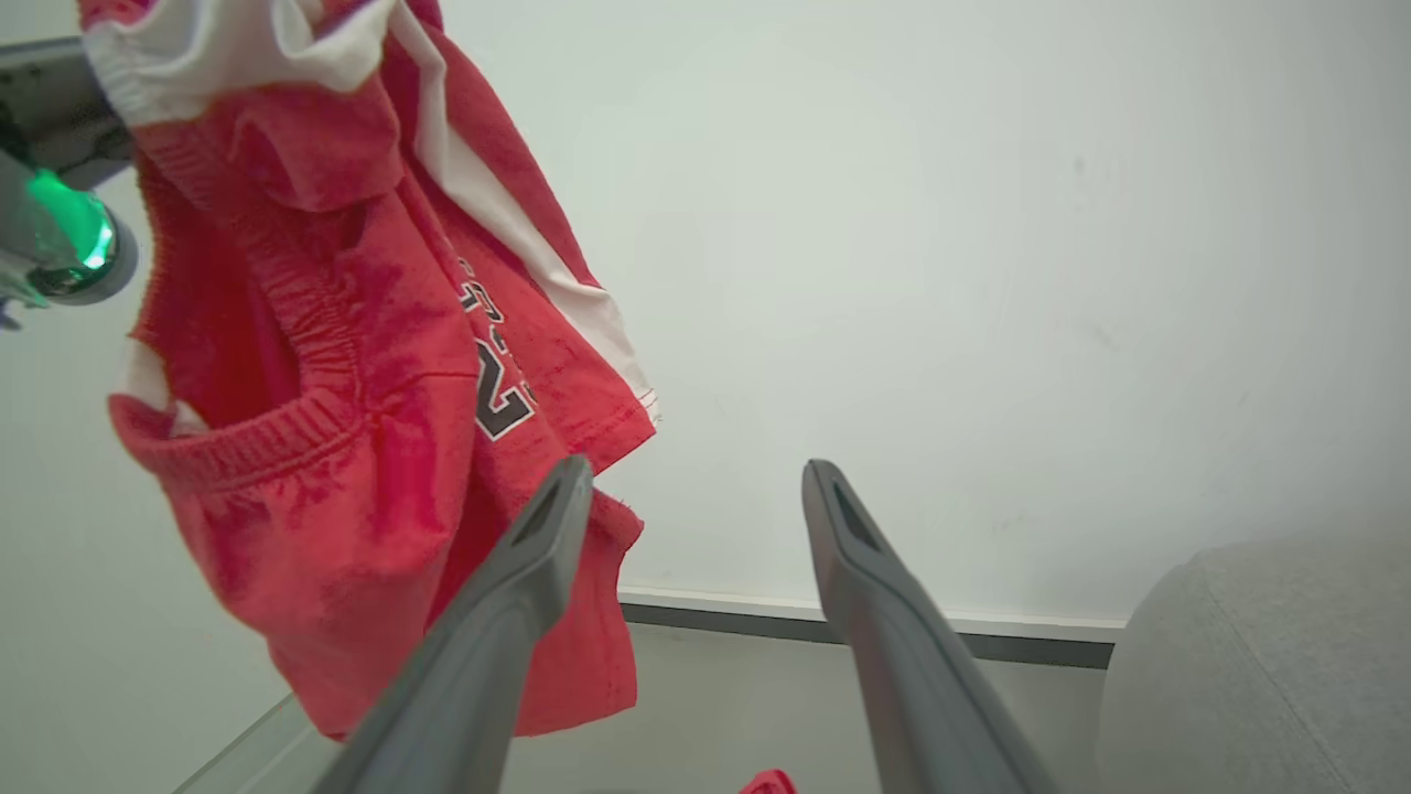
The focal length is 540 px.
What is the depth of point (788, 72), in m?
0.533
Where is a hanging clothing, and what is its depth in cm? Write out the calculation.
Position in the image: (330, 387)
Endpoints: (115, 428), (538, 167)
Apparent size = √((538 - 115)² + (428 - 167)²) = 497 px
Physical size ≈ 13.9 cm
Depth = focal length × physical size / apparent size = 540 × 13.9 / 497 = 15.1 cm
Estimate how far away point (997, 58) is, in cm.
47.2
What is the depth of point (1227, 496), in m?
0.545
